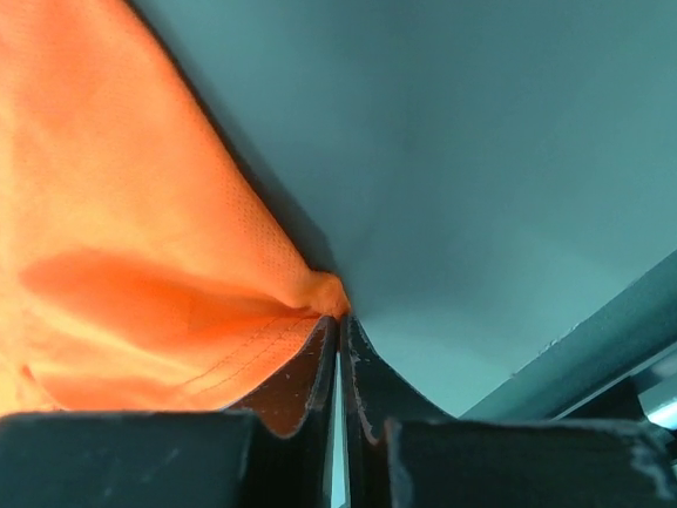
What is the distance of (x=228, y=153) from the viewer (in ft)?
0.420

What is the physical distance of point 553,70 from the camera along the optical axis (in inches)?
3.69

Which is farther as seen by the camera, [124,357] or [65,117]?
[124,357]

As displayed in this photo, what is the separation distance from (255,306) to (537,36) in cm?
10.9

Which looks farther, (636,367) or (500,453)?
(636,367)

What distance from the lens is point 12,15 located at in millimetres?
115

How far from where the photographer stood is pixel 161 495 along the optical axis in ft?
0.099

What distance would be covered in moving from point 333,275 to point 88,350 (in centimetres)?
10.9

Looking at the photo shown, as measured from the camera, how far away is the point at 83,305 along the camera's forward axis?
166mm

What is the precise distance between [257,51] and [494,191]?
2.60 inches

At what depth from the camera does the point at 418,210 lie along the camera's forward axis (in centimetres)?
12.2

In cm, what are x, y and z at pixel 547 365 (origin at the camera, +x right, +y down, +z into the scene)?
(7.1, 3.8, 15.2)

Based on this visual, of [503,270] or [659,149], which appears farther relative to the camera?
[503,270]

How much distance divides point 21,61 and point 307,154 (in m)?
0.078

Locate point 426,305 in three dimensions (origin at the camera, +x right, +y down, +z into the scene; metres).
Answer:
(0.027, 0.016, 0.140)

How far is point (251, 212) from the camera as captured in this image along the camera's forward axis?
0.132 meters

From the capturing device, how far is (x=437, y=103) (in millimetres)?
104
